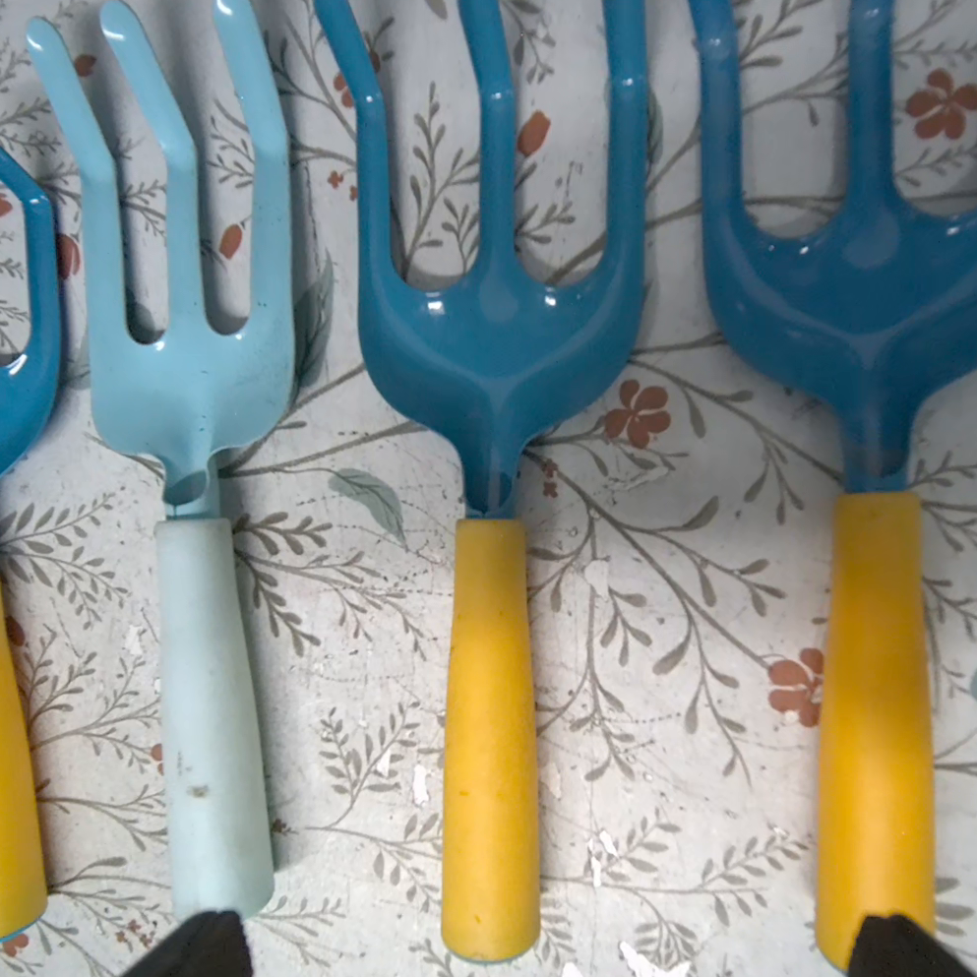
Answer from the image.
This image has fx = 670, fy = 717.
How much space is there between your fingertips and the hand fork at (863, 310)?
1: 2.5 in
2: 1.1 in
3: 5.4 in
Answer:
3
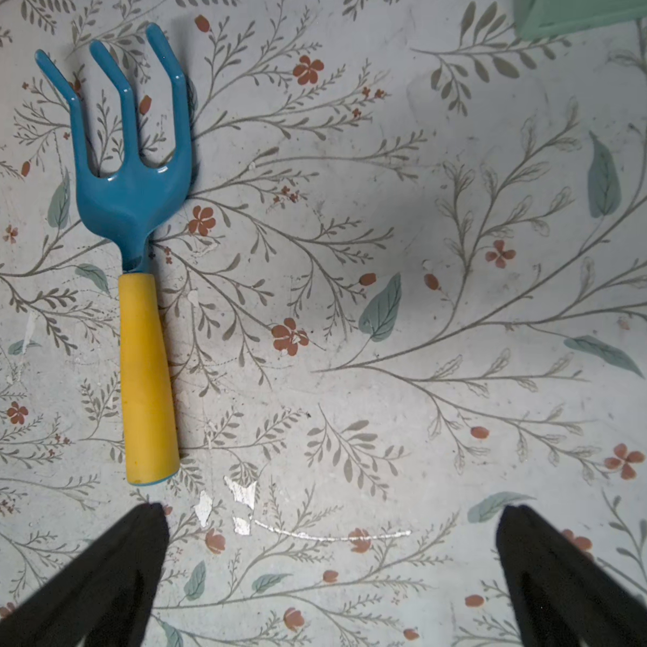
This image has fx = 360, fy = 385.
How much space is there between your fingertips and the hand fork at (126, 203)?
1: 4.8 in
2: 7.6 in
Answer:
2
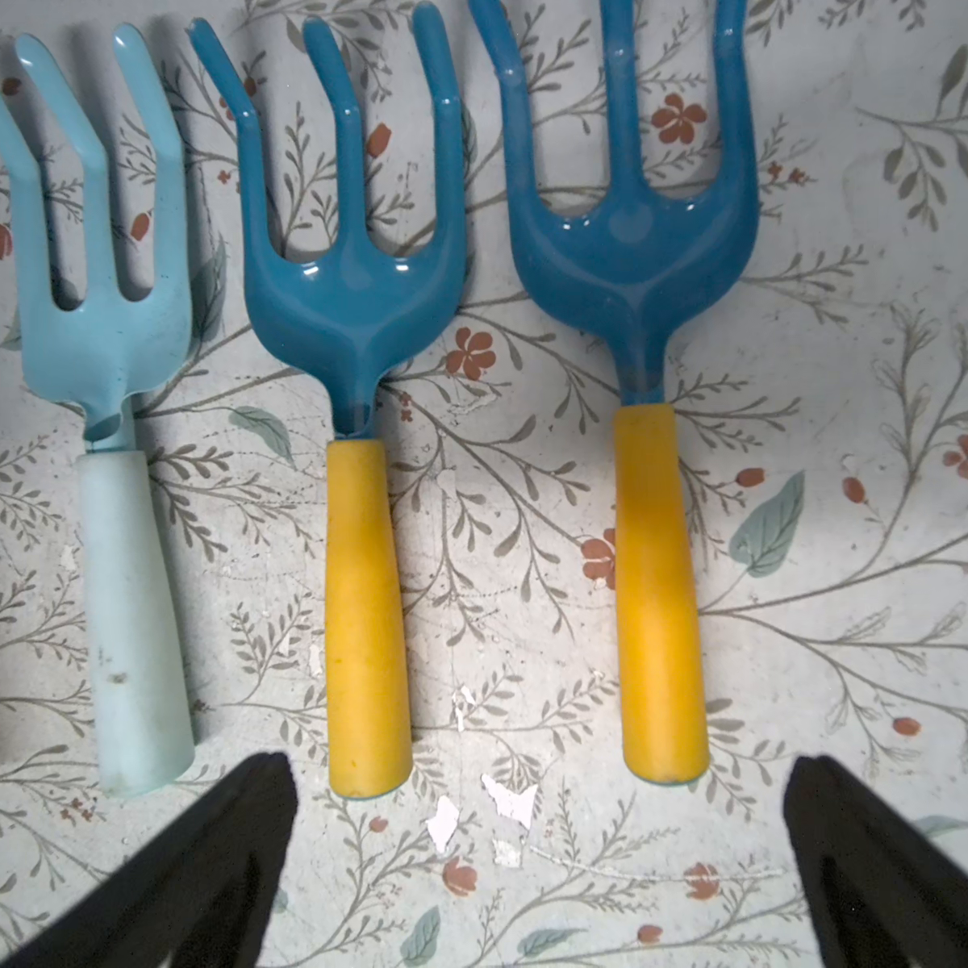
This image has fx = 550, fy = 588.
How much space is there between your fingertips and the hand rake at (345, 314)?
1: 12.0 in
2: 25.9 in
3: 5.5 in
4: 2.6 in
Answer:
3
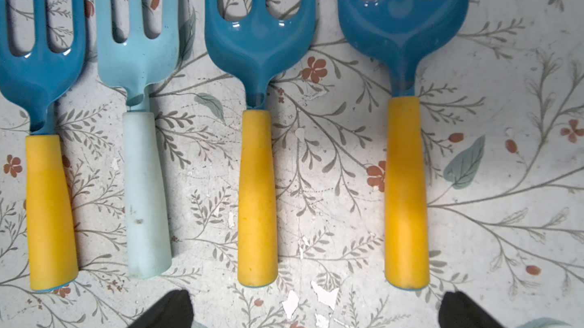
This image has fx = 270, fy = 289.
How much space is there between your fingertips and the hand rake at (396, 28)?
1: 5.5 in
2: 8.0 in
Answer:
1
